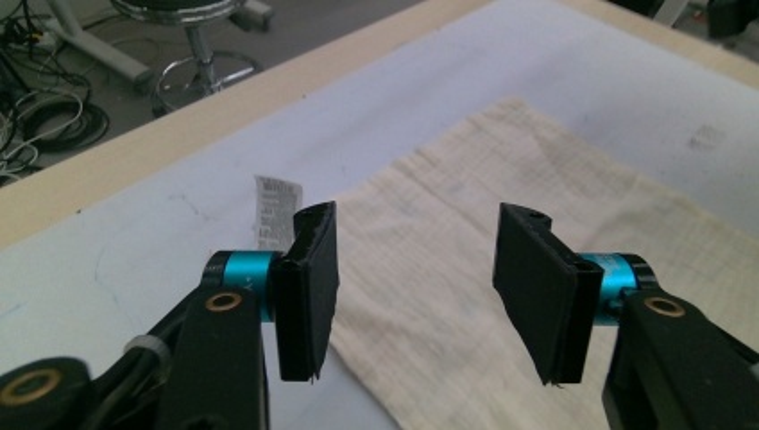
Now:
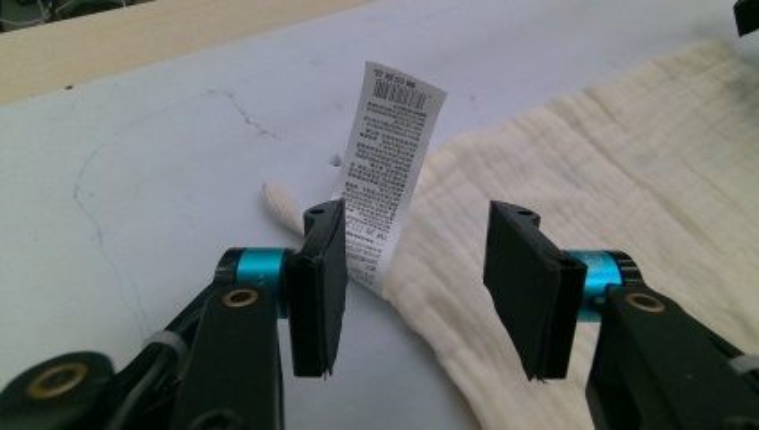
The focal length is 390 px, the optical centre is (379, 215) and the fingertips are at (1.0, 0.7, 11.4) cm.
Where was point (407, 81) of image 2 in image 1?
[279, 181]
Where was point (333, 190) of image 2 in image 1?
[254, 245]
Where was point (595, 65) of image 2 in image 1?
[425, 129]
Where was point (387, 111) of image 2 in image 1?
[274, 197]
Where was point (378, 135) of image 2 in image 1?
[272, 211]
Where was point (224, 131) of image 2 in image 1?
[182, 222]
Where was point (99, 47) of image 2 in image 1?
[90, 177]
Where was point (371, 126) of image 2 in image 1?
[267, 206]
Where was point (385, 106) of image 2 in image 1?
[272, 194]
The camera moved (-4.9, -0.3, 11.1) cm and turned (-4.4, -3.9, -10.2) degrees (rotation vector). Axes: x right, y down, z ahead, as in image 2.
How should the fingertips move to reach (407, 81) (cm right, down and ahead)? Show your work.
Match in image 1: (279, 181)
Lens distortion: small
Without the rotation = (279, 181) rotated by (4.4, 3.9, 10.2) degrees = (316, 137)
Disparity in x = 316 - 407 = -91 px
Pixels from centre = 316 - 379 = -63 px
Depth = (focal length * move right - pixels from centre * move ahead) / disparity = (390 * (-4.9) - (-63) * 11.1) / (-91) = (-1911 - (-699.3)) / (-91) = -1211.7 / (-91) = 13.3 cm
Right of the camera = (x - centre x) * depth / focal length = (407 - 379) * 13.3 / 390 = 1.0 cm
Down from the camera = (y - centre y) * depth / focal length = (81 - 215) * 13.3 / 390 = -4.6 cm
From the fingertips = (right, down, depth) - fingertips = (1.0, -4.6, 13.3) - (1.0, 0.7, 11.4) = (0.0, -5.3, 1.9) cm
Between the fingers? no
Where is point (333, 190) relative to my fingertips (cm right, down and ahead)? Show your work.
Match in image 1: (254, 245)
Lens distortion: small
Without the rotation = (254, 245) rotated by (4.4, 3.9, 10.2) degrees = (282, 195)
Disparity in x = 282 - 333 = -51 px
Pixels from centre = 282 - 379 = -97 px
Depth = (focal length * move right - pixels from centre * move ahead) / disparity = (390 * (-4.9) - (-97) * 11.1) / (-51) = (-1911 - (-1076.7)) / (-51) = -834.3 / (-51) = 16.4 cm
Right of the camera = (x - centre x) * depth / focal length = (333 - 379) * 16.4 / 390 = -1.9 cm
Down from the camera = (y - centre y) * depth / focal length = (190 - 215) * 16.4 / 390 = -1.1 cm
From the fingertips = (right, down, depth) - fingertips = (-1.9, -1.1, 16.4) - (1.0, 0.7, 11.4) = (-2.9, -1.8, 5.0) cm
Between the fingers? no
